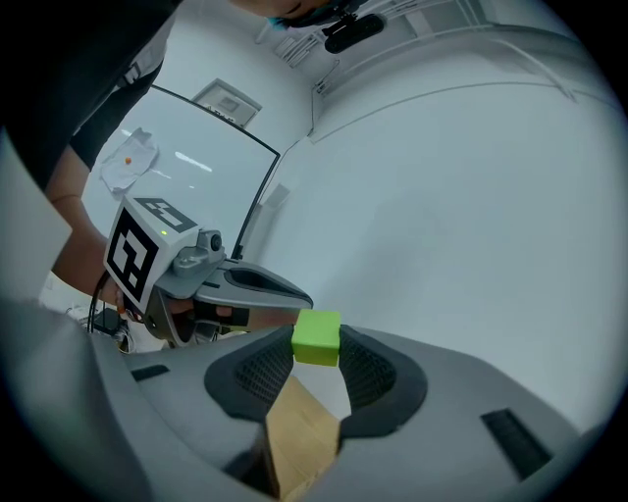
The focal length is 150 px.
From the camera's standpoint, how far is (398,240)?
1.278ft

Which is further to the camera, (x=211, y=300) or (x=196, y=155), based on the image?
(x=196, y=155)

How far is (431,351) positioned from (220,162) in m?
0.89

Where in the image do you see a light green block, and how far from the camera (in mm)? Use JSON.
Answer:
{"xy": [316, 338], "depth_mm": 99}

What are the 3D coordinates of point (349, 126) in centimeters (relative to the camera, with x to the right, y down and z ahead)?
(21.8, -80.5, 78.0)

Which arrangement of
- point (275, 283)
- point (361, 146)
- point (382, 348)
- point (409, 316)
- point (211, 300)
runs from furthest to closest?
point (361, 146) → point (409, 316) → point (275, 283) → point (211, 300) → point (382, 348)

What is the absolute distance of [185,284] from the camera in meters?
0.09

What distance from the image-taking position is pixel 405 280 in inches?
13.54

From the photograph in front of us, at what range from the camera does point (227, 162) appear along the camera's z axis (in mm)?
605

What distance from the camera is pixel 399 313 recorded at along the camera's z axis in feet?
1.07

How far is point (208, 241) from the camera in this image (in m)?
0.13

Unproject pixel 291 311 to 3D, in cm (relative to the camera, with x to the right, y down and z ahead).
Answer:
(-2.2, 5.6, 13.2)

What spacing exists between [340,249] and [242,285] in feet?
1.40

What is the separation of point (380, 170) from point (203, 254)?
0.62 m

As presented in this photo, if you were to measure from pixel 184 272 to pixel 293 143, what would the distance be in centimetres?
137.2

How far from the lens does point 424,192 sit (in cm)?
37.1

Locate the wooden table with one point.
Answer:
(295, 436)

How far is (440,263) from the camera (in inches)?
11.69

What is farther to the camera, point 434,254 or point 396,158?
point 396,158
